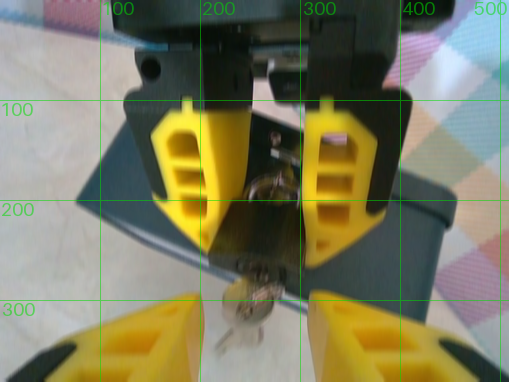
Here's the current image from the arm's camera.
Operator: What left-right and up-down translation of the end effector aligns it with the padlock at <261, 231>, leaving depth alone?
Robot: right by 0.2 cm, up by 1.4 cm
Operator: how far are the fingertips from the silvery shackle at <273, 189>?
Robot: 5.2 cm
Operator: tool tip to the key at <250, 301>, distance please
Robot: 1.1 cm
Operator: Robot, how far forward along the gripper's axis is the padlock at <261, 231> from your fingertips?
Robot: 2.1 cm
